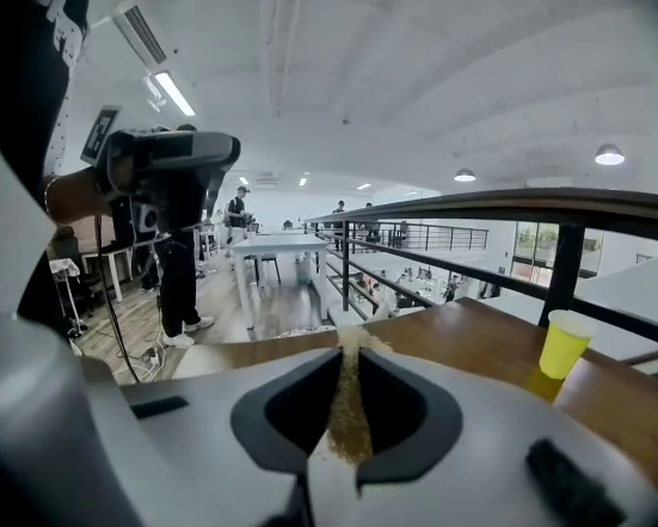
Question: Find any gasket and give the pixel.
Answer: Can't see any gasket

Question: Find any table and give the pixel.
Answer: x=468, y=337

